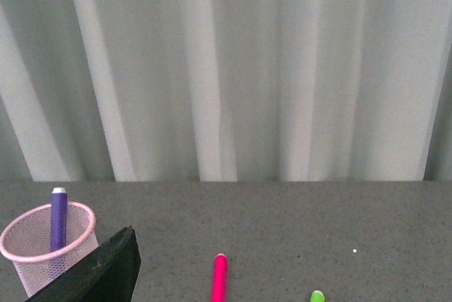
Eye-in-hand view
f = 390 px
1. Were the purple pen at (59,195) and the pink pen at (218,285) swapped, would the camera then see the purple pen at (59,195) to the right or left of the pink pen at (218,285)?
right
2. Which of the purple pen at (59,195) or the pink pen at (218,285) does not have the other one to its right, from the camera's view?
the pink pen
